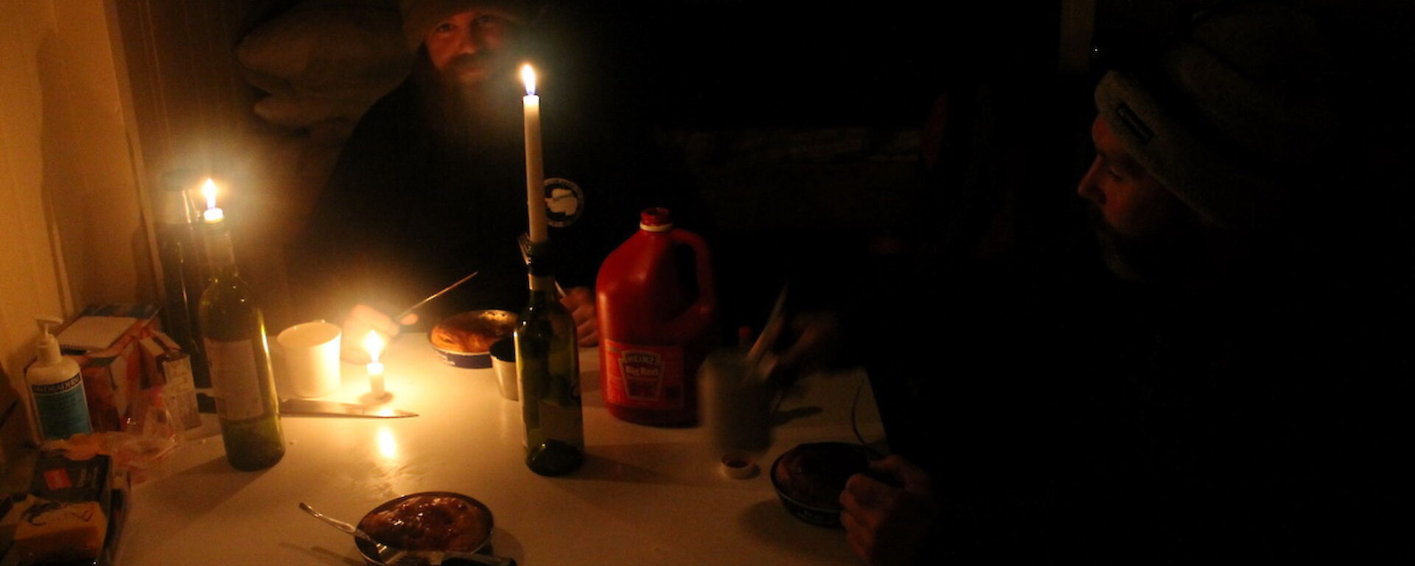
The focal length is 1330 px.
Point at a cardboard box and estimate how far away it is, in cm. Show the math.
Pixel: (115, 367)
Edge pixels: (101, 432), (130, 304)
Span in pixels = √((130 − 101)² + (432 − 304)²) = 131 px
Real span ≈ 17.4 cm
Distance from the camera = focal length × real span ÷ span in pixels = 1330 × 17.4 ÷ 131 = 176.7 cm
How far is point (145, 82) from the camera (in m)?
2.01
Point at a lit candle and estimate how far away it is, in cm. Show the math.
Pixel: (533, 158)
Edge pixels: (528, 64), (538, 241)
Span in pixels = √((538 − 528)² + (241 − 64)²) = 177 px
Real span ≈ 21.2 cm
Distance from the camera = focal length × real span ÷ span in pixels = 1330 × 21.2 ÷ 177 = 159.3 cm
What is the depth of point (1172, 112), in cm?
184.2
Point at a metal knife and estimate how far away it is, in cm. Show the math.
Pixel: (338, 409)
Edge pixels: (281, 405), (416, 415)
Span in pixels = √((416 − 281)² + (415 − 405)²) = 135 px
Real span ≈ 19.0 cm
Distance from the camera = focal length × real span ÷ span in pixels = 1330 × 19.0 ÷ 135 = 187.2 cm
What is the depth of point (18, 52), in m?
1.77
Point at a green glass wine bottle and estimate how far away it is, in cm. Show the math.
Pixel: (238, 358)
Edge pixels: (210, 211), (258, 469)
Span in pixels = √((258 − 210)² + (469 − 211)²) = 262 px
Real span ≈ 32.3 cm
Distance from the camera = focal length × real span ÷ span in pixels = 1330 × 32.3 ÷ 262 = 164.0 cm
